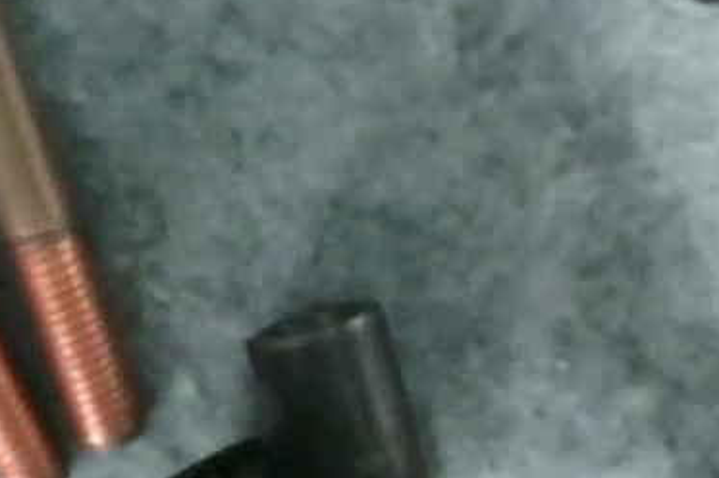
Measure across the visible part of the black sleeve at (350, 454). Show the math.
Real size ≈ 1.9 cm
Endpoints: (282, 477), (423, 430)
Size in pixels = √((423 − 282)² + (477 − 430)²) = 149 px
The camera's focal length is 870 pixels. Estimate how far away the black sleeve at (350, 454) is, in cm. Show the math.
Depth = focal length × real size / size in pixels = 870 × 1.9 / 149 = 11.1 cm
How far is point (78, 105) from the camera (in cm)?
10.9
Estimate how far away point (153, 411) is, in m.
0.117
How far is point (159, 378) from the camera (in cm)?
11.6
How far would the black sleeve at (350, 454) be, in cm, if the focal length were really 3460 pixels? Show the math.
Depth = focal length × real size / size in pixels = 3460 × 1.9 / 149 = 44.1 cm
